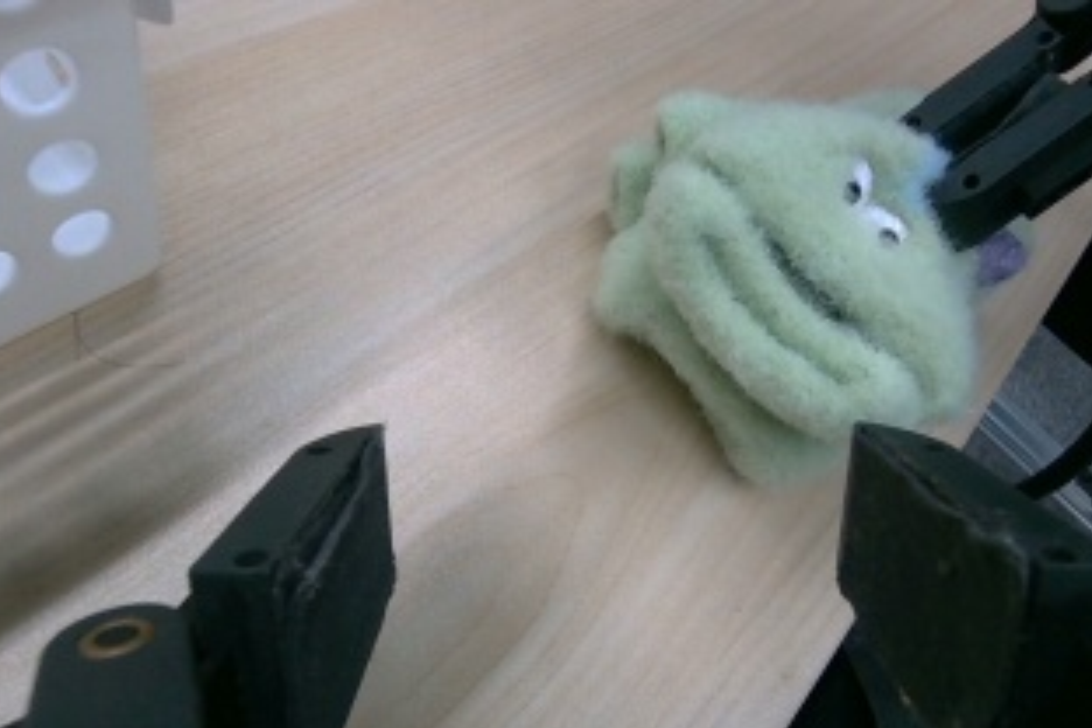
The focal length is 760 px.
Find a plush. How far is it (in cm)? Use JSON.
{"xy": [789, 281], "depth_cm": 14.3}
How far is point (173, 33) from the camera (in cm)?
17.1
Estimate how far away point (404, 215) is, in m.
0.170
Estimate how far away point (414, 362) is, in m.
0.155
